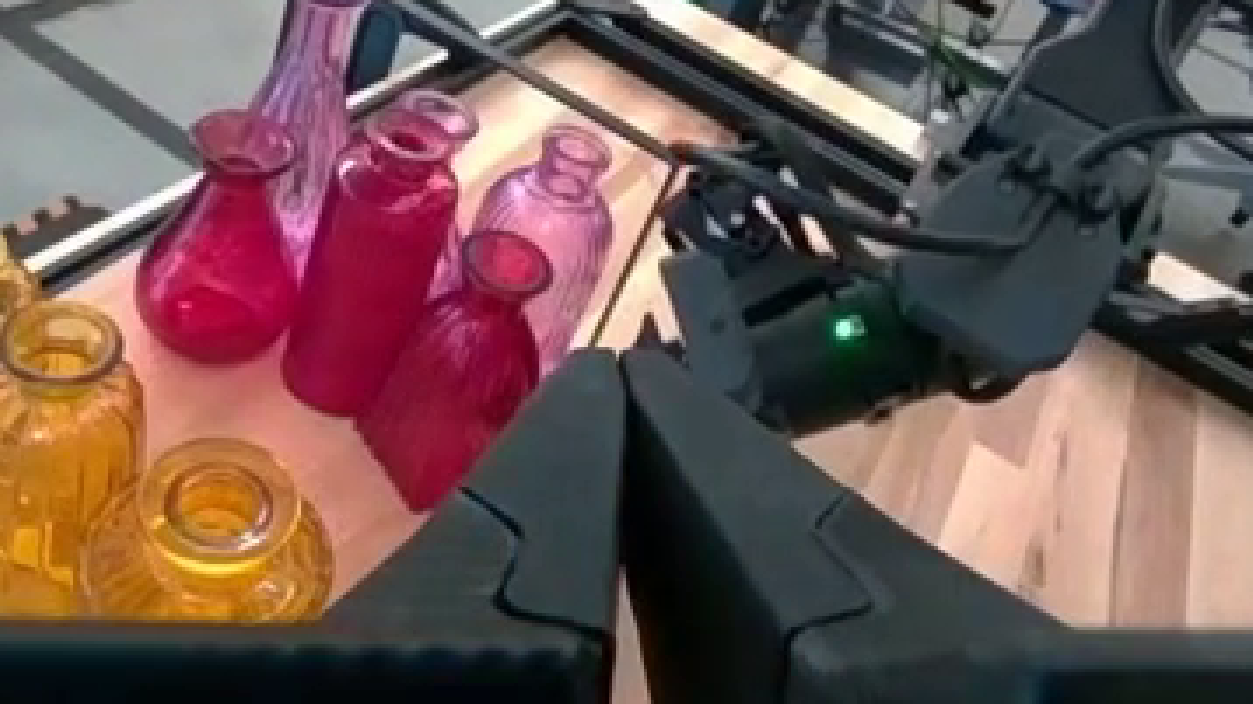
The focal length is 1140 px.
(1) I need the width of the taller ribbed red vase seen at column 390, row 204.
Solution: 0.047 meters
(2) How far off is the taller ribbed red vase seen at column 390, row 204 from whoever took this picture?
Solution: 0.430 meters
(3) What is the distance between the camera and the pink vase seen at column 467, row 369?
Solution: 0.441 meters
